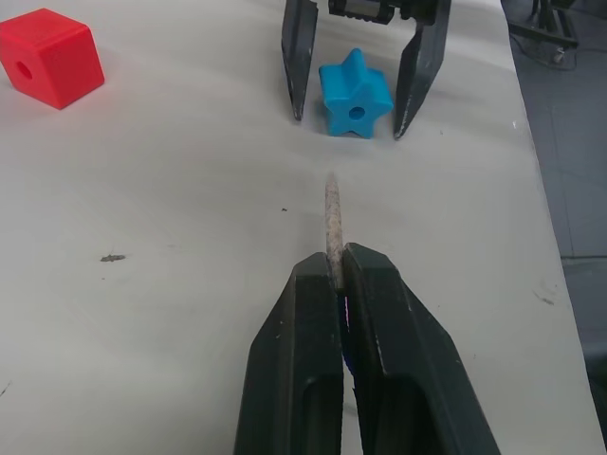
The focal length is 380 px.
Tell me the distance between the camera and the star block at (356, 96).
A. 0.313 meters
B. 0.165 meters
B.
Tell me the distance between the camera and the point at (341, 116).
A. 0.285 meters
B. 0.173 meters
B.
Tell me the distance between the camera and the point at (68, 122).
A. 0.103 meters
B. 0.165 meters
B.
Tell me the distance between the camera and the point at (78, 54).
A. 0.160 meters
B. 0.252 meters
A.
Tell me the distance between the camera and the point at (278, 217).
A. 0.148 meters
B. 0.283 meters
A.
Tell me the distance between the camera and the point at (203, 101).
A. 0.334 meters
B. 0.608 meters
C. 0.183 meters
C.
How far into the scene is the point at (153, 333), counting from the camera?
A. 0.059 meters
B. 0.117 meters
B.
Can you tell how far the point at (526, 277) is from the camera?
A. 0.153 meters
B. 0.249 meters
A.
